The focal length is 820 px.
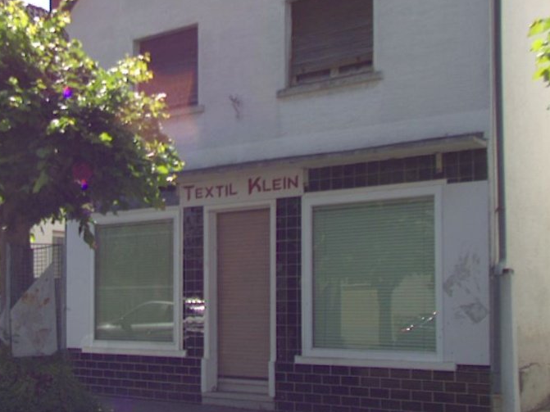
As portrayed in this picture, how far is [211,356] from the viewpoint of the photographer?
11239 millimetres

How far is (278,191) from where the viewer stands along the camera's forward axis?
36.0 ft

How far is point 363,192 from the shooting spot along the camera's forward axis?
10443 mm

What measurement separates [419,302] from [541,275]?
1.99 m

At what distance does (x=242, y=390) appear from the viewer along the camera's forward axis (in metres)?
11.2

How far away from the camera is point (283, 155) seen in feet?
36.4

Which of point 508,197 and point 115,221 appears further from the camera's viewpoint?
point 115,221

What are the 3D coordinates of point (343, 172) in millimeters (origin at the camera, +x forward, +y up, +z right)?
(10624, 395, 794)

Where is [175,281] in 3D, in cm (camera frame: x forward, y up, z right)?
(1167, -103, -141)

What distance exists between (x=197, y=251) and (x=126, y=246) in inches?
52.8

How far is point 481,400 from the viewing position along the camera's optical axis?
9.51m

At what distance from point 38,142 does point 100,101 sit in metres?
0.69

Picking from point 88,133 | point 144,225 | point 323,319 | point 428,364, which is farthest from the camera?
point 144,225

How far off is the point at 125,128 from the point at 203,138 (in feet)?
14.0

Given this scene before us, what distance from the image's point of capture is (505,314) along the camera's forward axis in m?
9.46

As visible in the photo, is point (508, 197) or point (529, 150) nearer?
point (508, 197)

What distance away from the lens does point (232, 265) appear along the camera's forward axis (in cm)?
1141

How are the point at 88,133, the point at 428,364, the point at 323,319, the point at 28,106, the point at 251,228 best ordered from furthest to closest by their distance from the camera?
the point at 251,228 > the point at 323,319 > the point at 428,364 > the point at 28,106 > the point at 88,133

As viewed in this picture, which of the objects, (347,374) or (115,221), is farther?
(115,221)

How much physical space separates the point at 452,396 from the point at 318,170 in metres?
3.08

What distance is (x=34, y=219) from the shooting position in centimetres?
810

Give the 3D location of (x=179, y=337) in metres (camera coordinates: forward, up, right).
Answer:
(11.46, -1.79, -1.34)

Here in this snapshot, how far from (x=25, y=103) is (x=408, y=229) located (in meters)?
4.97
